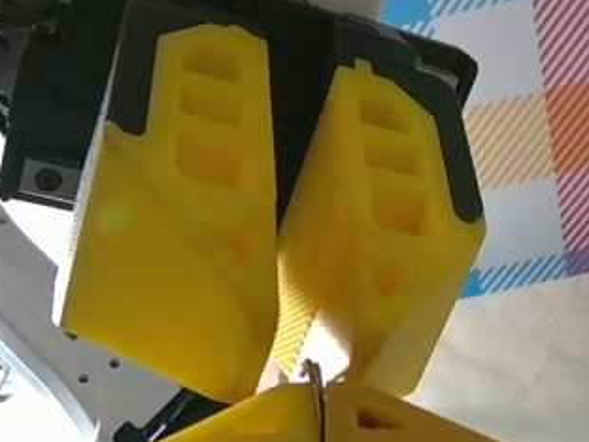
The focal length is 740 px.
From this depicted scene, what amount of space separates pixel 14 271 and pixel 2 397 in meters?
0.360

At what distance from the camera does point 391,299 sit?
104 millimetres

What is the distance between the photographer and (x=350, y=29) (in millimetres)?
150

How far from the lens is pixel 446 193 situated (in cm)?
12.5

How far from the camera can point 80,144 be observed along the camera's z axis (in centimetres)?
16.0

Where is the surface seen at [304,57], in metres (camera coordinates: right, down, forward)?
(0.002, -0.034, 0.154)

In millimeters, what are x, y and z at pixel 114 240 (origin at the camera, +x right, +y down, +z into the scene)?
(-25, 3, 104)

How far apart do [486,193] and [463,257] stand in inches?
24.11

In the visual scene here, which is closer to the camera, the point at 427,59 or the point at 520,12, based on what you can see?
the point at 427,59

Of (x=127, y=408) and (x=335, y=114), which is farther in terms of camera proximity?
(x=127, y=408)

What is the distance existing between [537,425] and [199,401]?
26.1 cm

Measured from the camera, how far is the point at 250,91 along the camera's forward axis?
4.84 inches

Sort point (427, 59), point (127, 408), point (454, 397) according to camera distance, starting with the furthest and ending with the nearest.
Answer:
1. point (454, 397)
2. point (127, 408)
3. point (427, 59)

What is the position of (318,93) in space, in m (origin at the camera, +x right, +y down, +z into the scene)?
(0.005, -0.027, 0.155)

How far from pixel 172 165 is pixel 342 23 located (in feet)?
0.205

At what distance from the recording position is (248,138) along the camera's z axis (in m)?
0.115

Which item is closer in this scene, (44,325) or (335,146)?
(335,146)

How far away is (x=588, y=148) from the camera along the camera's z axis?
0.684 metres

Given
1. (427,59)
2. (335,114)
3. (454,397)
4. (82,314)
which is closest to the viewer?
(82,314)

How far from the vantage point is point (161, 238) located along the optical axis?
0.328ft

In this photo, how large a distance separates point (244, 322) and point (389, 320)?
0.020m

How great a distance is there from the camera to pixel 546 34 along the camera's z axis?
63.2 cm

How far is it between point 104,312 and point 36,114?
6.6cm
